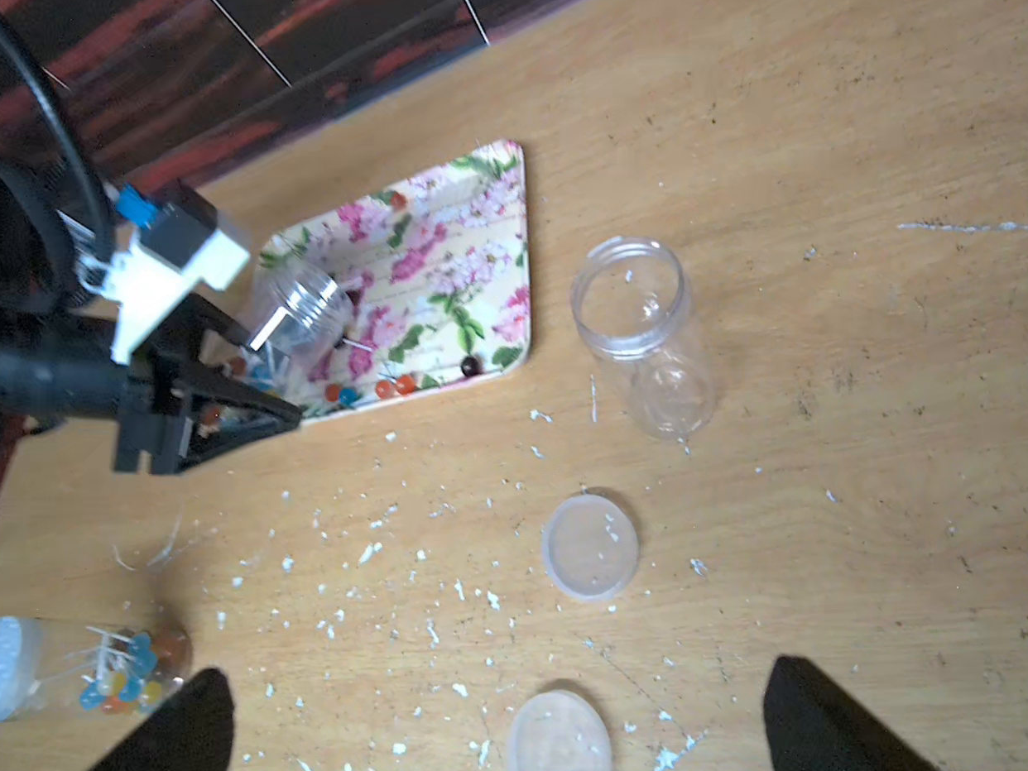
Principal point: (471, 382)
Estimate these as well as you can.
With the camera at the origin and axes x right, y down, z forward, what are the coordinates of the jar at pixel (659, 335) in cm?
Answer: (7.2, -1.7, 23.7)
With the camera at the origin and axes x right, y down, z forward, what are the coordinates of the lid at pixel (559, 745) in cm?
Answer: (3.6, 18.0, 29.1)
